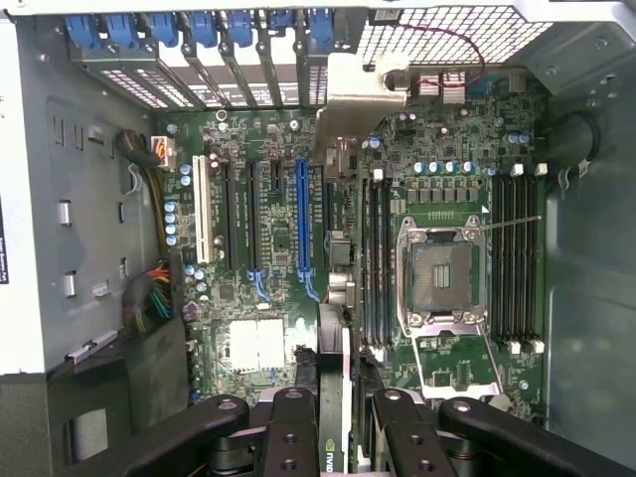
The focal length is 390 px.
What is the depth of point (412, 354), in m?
0.335
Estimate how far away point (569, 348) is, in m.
0.306
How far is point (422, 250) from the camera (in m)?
0.329
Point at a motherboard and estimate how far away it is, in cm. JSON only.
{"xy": [427, 223], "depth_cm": 32.8}
